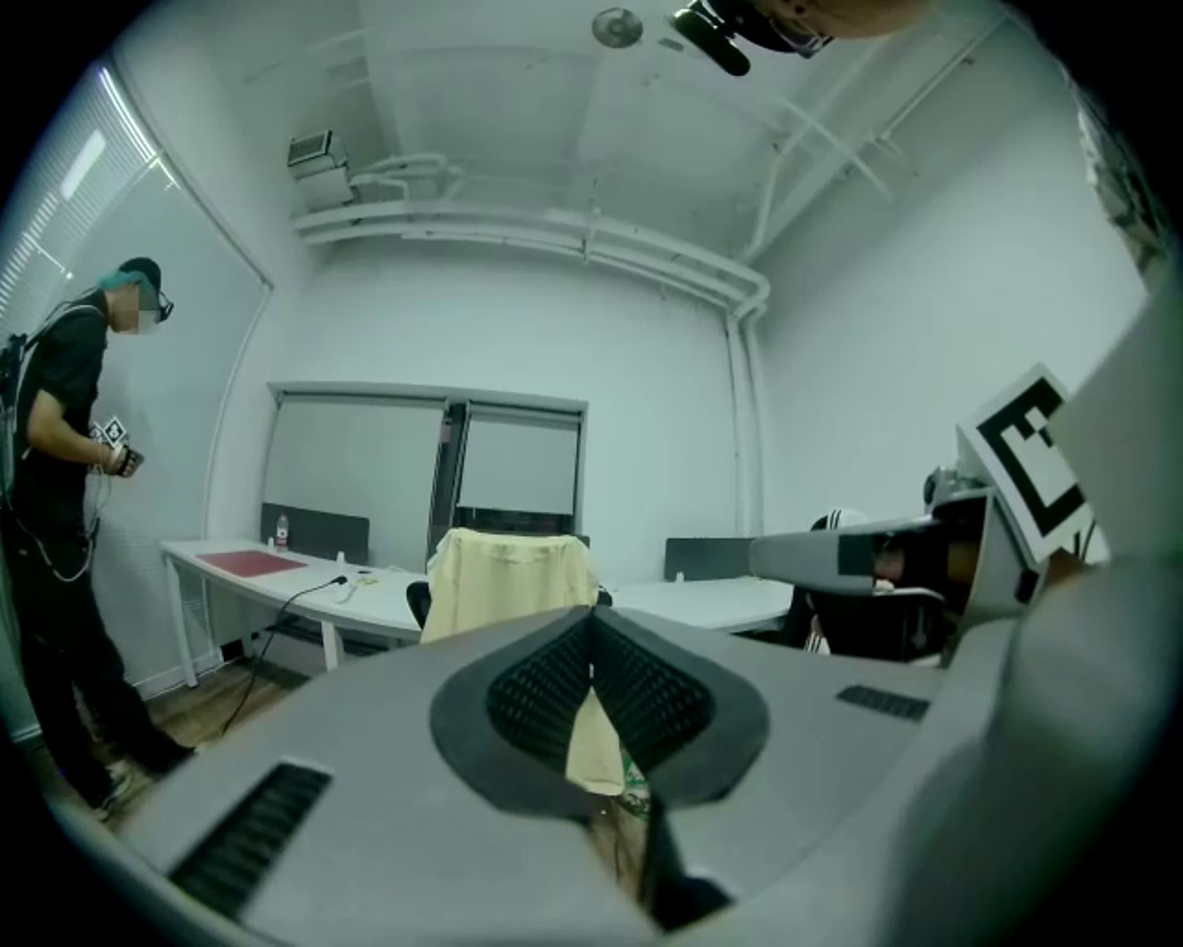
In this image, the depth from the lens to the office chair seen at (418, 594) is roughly 0.59 metres.
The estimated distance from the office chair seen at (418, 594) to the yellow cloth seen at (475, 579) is 0.23 metres.
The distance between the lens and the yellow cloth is 0.51 metres.
